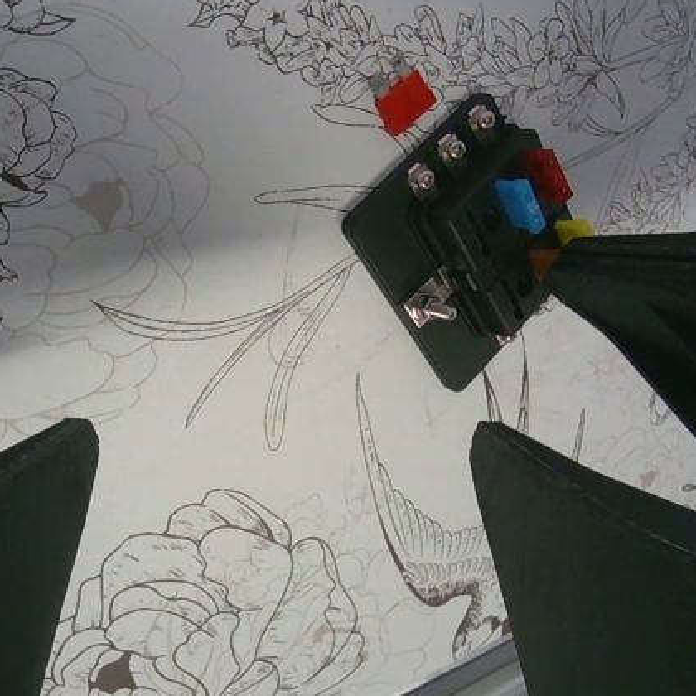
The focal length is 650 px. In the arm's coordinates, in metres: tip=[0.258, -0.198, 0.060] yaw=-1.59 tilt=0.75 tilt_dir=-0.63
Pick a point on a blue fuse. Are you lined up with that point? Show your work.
Blue fuse: pixel (522, 207)
Where the gripper would land if it went straight down: (181, 368)
Offset right in the picture ≈ 0.105 m
Offset up in the picture ≈ 0.046 m
Picture right, in the arm's axes = (cos(yaw), sin(yaw)) = (cos(-1.59), sin(-1.59)) = (-0.019, -1.000)
Picture up, in the arm's axes = (-sin(yaw), cos(yaw)) = (1.000, -0.019)
Move = offset right × picture right + offset up × picture up = 0.105 × (-0.019, -1.000) + 0.046 × (1.000, -0.019) = (0.044, -0.106) m
New position = tip + move = (0.258, -0.198) + (0.044, -0.106) = (0.302, -0.304) m
Distance to move = √(0.044² + (-0.106)²) = 0.115 m
Lined up (within 0.02 m)? 0.115 ≥ 0.02, so no
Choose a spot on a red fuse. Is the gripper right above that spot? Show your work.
Red fuse: pixel (405, 100)
Where the gripper would land if it went straight down: (181, 368)
Offset right in the picture ≈ 0.076 m
Offset up in the picture ≈ 0.079 m
Picture right, in the arm's axes = (cos(yaw), sin(yaw)) = (cos(-1.59), sin(-1.59)) = (-0.019, -1.000)
Picture up, in the arm's axes = (-sin(yaw), cos(yaw)) = (1.000, -0.019)
Move = offset right × picture right + offset up × picture up = 0.076 × (-0.019, -1.000) + 0.079 × (1.000, -0.019) = (0.078, -0.078) m
New position = tip + move = (0.258, -0.198) + (0.078, -0.078) = (0.336, -0.276) m
Distance to move = √(0.078² + (-0.078)²) = 0.110 m
Lined up (within 0.02 m)? 0.110 ≥ 0.02, so no
